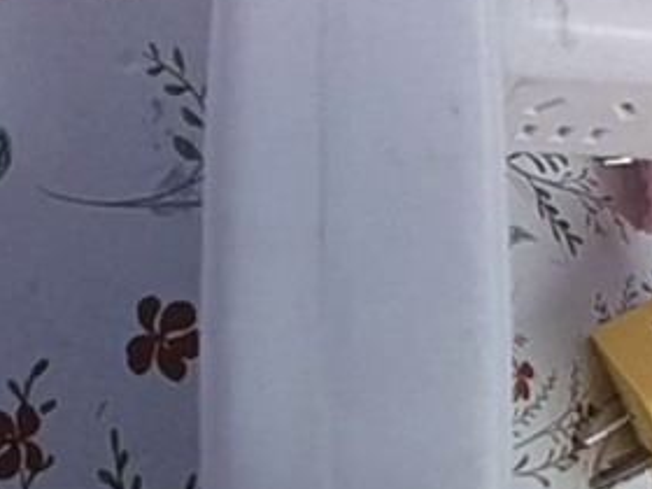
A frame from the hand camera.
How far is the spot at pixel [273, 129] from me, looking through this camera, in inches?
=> About 3.0 inches from the camera.
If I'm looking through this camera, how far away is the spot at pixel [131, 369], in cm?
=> About 14.2 centimetres.
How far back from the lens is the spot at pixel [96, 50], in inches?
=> 6.0 inches, roughly.
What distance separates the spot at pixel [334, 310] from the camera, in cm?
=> 7.2 centimetres from the camera.
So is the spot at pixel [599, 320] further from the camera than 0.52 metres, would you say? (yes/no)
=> no
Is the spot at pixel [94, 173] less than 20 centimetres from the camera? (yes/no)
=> yes
